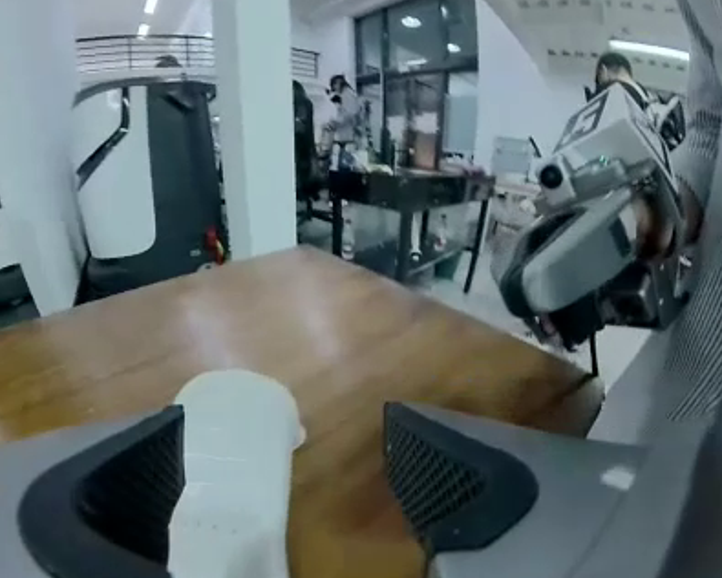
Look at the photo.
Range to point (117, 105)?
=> 0.714 m
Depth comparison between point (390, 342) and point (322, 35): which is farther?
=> point (322, 35)
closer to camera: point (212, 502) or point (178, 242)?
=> point (212, 502)
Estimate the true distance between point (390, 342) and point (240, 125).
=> 0.878 m
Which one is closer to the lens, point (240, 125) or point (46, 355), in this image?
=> point (46, 355)
